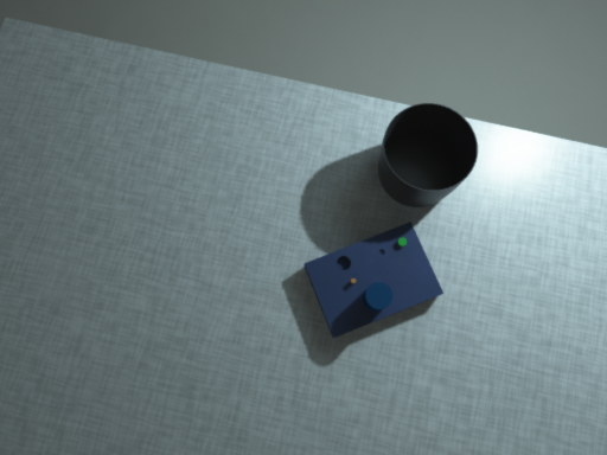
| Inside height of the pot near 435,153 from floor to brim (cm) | 11 |
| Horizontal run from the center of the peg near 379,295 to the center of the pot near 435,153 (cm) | 24 |
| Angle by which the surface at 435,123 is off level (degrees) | 87 |
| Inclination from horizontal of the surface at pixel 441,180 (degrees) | 0 |
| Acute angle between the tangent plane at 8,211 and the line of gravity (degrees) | 90 |
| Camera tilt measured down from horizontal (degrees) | 76 |
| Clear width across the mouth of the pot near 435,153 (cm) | 15 |
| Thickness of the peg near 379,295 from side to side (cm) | 4 |
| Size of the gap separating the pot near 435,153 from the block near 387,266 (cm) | 3 |
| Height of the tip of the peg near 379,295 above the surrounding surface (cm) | 5 |
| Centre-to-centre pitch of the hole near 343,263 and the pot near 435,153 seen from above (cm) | 22 |
